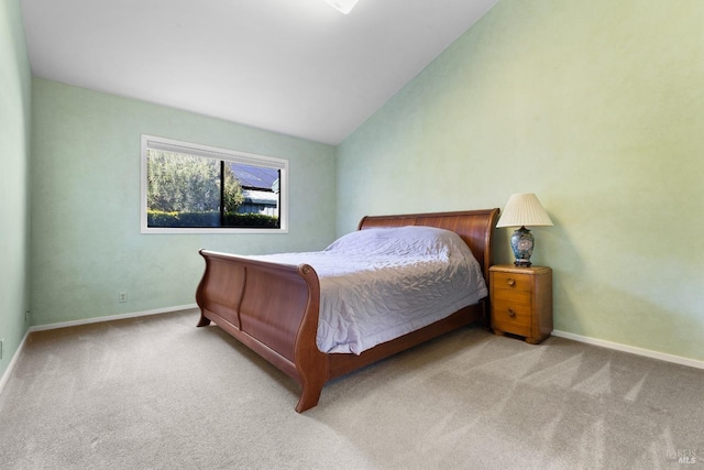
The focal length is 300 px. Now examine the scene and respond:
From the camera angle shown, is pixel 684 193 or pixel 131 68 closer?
pixel 684 193

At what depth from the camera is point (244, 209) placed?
4.16 meters

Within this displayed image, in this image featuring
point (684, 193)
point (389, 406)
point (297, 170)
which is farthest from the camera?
point (297, 170)

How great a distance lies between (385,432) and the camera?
139 cm

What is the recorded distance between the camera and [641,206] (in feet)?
7.42

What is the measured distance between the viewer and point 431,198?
3652 millimetres

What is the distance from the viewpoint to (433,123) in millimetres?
3604

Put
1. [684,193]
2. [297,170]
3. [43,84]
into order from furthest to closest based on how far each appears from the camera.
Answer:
[297,170], [43,84], [684,193]

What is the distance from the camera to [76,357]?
2.22m

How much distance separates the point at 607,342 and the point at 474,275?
3.61ft

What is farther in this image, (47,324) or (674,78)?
(47,324)

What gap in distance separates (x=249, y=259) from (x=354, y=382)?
1.08m

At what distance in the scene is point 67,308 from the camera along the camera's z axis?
2916mm

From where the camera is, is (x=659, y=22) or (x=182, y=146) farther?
(x=182, y=146)

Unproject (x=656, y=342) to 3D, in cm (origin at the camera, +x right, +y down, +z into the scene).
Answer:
(223, 79, 221)

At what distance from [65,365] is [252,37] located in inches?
117

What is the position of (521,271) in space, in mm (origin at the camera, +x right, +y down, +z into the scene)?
(1413, 302, 2504)

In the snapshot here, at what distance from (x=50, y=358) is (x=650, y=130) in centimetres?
470

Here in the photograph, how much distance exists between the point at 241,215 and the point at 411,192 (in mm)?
2317

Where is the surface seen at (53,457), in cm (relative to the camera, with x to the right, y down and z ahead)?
(-122, 91, 123)

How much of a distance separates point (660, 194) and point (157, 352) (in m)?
3.93

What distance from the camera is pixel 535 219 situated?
2.48 metres

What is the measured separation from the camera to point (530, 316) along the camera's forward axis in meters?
2.46
